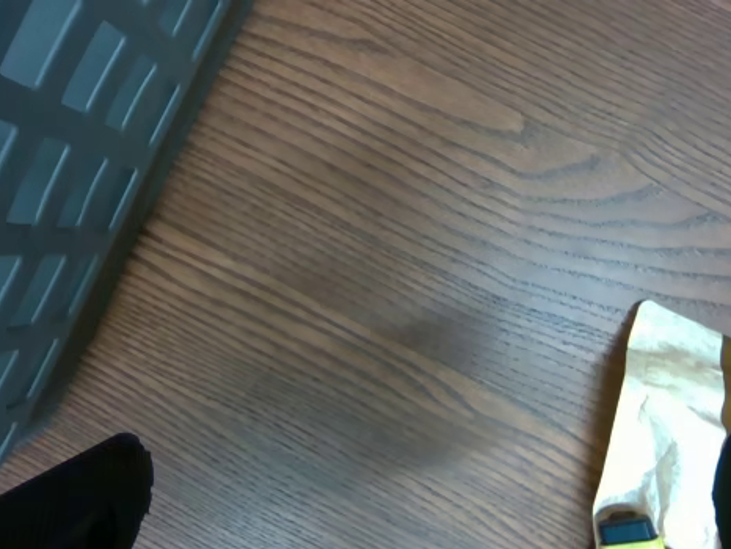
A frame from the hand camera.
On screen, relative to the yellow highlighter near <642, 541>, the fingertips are higher.
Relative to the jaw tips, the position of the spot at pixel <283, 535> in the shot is lower.
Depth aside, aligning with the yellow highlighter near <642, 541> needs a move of 3.6 inches right and 4.5 inches down.
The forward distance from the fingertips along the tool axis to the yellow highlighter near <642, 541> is 2.7 inches.
